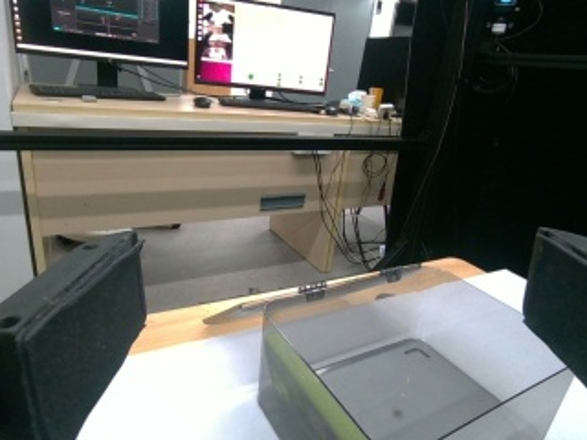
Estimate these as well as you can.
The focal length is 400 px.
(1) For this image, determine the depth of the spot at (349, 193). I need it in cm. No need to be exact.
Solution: Depth: 180 centimetres.
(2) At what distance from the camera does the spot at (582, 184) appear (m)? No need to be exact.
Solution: The depth is 1.24 metres.
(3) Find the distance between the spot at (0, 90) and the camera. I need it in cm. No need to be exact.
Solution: The depth is 107 centimetres.
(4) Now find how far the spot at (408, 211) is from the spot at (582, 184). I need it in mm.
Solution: They're about 579 millimetres apart.
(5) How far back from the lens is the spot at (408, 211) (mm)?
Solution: Estimated at 1604 millimetres.
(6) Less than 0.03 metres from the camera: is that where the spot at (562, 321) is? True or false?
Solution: False.
